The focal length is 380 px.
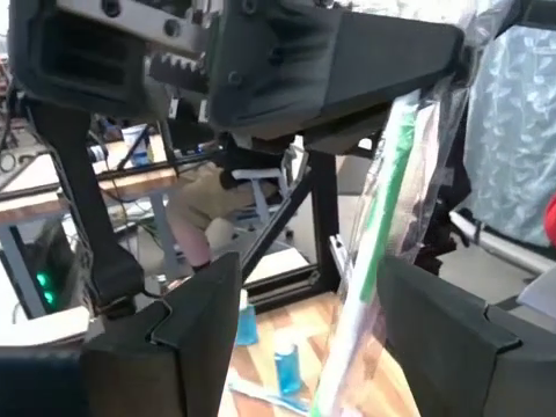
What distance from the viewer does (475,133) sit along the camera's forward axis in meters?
2.343

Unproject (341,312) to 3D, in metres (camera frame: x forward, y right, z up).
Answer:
(0.122, 0.021, -0.034)

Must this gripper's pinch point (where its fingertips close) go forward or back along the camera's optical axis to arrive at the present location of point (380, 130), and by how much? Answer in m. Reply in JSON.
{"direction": "forward", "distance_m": 0.022}

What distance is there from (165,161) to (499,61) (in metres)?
1.902

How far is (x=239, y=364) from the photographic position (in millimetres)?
552

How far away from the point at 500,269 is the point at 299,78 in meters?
2.411

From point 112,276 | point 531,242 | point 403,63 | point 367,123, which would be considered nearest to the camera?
point 403,63

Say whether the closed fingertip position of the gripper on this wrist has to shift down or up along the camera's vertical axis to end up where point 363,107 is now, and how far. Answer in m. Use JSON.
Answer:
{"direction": "up", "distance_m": 0.050}

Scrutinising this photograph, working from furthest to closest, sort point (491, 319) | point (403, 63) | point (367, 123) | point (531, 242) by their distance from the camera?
point (531, 242) > point (367, 123) > point (403, 63) > point (491, 319)

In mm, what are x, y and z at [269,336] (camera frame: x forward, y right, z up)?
(599, -14, -205)

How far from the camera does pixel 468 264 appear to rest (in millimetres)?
2225

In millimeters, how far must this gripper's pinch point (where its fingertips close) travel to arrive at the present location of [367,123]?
58

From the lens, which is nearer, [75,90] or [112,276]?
[75,90]

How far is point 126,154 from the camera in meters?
1.645

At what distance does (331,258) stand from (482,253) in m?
2.038

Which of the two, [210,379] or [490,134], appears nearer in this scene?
[210,379]

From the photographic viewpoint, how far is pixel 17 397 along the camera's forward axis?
0.035 meters

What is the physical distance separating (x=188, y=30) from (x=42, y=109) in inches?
16.05

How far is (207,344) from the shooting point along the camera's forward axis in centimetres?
7.1

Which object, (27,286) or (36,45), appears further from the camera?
(27,286)

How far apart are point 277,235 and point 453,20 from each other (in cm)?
53.0

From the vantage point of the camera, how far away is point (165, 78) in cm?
13.7

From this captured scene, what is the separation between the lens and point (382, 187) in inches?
4.35

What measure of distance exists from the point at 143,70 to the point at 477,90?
256.1cm

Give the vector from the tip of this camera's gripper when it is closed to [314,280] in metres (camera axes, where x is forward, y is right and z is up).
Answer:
(0.573, 0.056, -0.112)

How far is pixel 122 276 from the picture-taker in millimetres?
546

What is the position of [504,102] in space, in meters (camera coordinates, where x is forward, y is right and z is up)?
(2.114, 1.282, 0.600)
